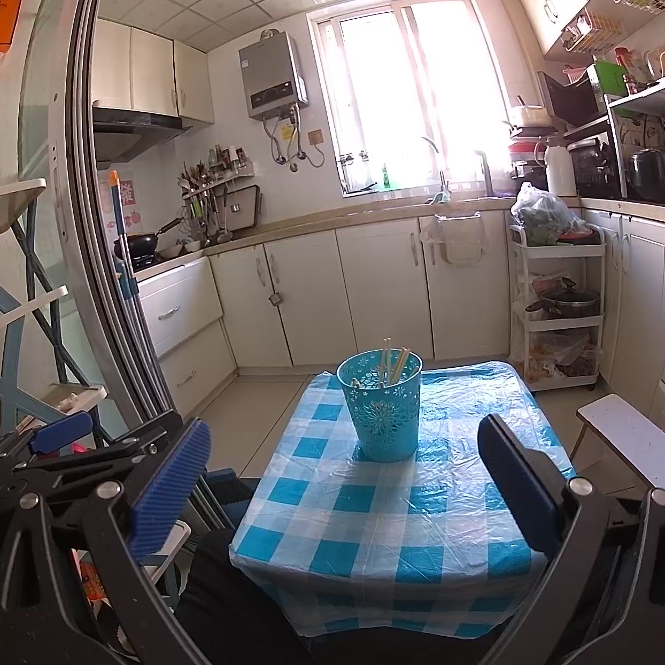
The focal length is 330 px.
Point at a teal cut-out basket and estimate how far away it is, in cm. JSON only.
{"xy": [385, 415], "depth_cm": 46.7}
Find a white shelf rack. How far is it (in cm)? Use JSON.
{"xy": [521, 253], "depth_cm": 104.3}
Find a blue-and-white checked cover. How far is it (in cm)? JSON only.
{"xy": [417, 543], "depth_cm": 34.6}
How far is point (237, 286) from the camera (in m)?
1.626
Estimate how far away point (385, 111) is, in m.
1.643
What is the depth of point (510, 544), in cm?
30.0
